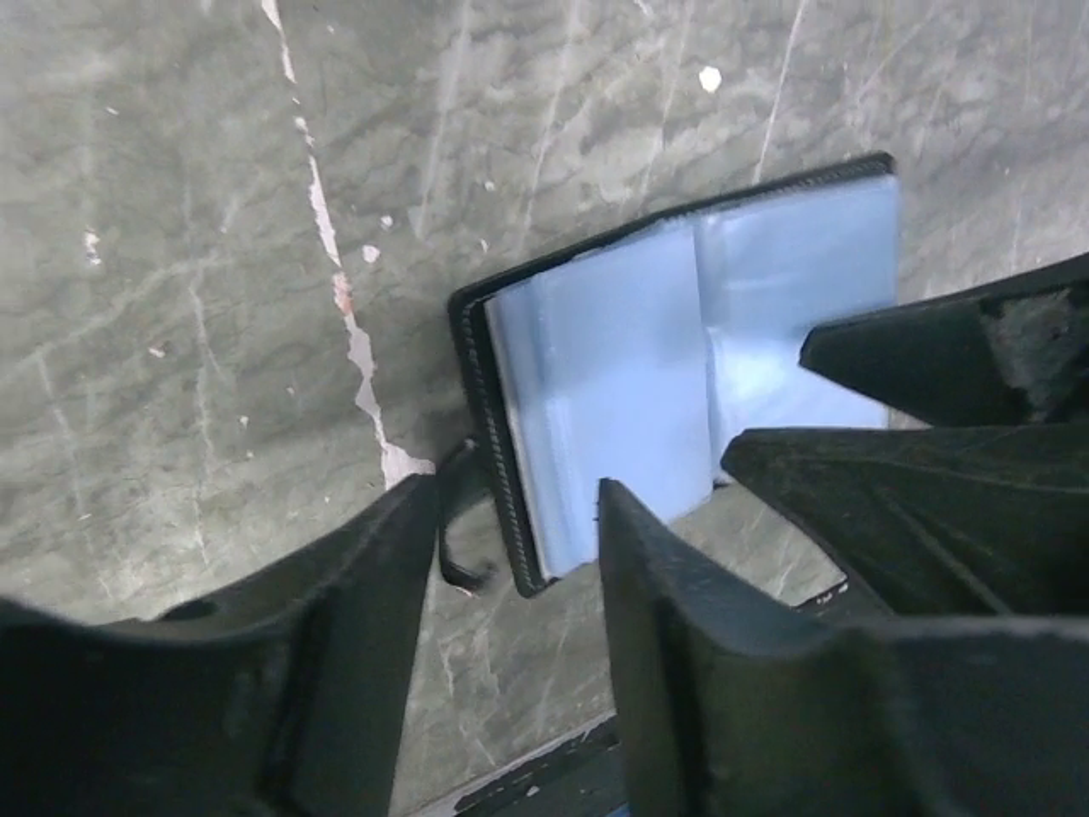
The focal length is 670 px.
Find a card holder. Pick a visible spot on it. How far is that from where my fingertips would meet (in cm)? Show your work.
Where the fingertips would meet: at (548, 497), depth ≈ 14.9 cm
Card holder: at (621, 353), depth ≈ 19.0 cm
Ahead = object depth - fingertip depth = 19.0 - 14.9 = 4.1 cm
Right of the fingertips ≈ 2.1 cm
Down from the fingertips ≈ -3.6 cm
Total distance = √(ahead² + right² + down²) = √(4.1² + 2.1² + (-3.6)²) = 5.8 cm
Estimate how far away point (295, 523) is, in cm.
18.1
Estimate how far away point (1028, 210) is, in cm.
28.6
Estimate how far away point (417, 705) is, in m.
0.223
